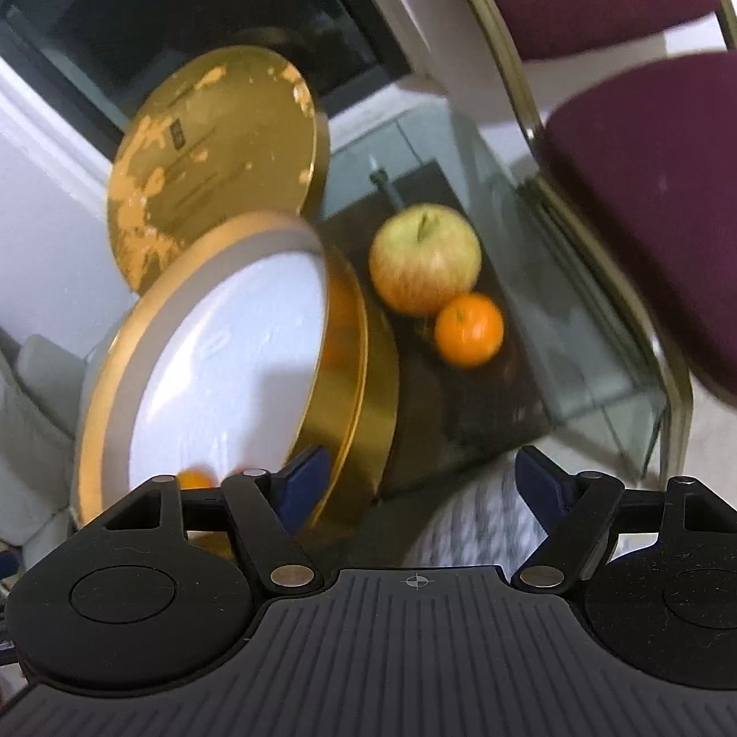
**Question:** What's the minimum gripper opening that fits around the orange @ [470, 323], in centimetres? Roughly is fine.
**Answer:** 5 cm.

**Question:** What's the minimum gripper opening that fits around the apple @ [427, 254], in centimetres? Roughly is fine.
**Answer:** 8 cm.

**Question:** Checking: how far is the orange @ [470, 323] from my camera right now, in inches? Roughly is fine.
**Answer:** 11 in.

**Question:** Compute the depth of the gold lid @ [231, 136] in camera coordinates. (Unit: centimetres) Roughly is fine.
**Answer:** 41 cm.

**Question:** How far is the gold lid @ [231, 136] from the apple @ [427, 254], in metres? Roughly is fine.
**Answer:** 0.33 m.

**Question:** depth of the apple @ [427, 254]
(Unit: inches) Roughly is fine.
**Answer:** 11 in.

